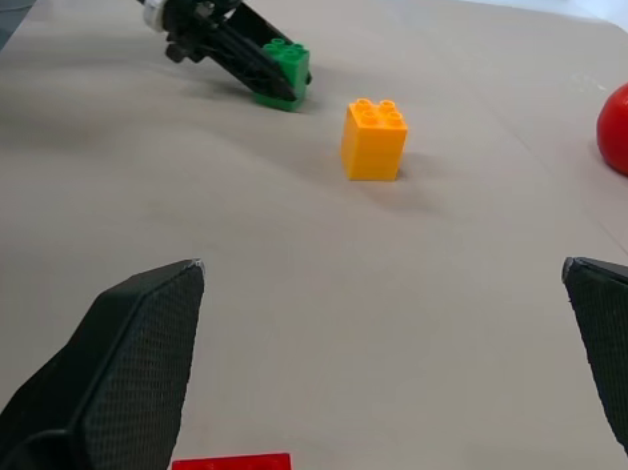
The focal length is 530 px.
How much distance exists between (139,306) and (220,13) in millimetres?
328

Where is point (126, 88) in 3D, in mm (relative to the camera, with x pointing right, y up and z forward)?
(-132, 103, 373)

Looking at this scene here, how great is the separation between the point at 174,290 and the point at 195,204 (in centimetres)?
21.3

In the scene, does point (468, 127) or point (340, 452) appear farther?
point (468, 127)

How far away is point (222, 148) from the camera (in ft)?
1.116

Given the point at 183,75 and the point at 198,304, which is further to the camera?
the point at 183,75

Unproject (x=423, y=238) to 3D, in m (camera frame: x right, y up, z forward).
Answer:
(0.063, -0.002, 0.303)

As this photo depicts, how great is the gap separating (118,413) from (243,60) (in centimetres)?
34.0

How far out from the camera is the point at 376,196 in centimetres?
32.8

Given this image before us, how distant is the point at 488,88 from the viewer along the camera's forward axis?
19.70 inches

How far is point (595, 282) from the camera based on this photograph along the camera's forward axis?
0.090m

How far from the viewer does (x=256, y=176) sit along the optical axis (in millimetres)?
323

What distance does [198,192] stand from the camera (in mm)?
303

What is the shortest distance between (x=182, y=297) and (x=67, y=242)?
192 millimetres

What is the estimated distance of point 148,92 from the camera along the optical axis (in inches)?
14.78

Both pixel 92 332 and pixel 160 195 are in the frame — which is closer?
pixel 92 332

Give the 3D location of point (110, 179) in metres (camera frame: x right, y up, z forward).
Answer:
(-0.114, 0.032, 0.300)

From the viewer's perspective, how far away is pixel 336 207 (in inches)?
12.34

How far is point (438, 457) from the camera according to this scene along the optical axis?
0.198m

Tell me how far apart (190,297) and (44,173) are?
9.50 inches

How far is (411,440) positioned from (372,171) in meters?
0.179

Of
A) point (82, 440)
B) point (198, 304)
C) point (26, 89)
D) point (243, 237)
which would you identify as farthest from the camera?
point (26, 89)

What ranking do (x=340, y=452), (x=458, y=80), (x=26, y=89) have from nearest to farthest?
(x=340, y=452)
(x=26, y=89)
(x=458, y=80)
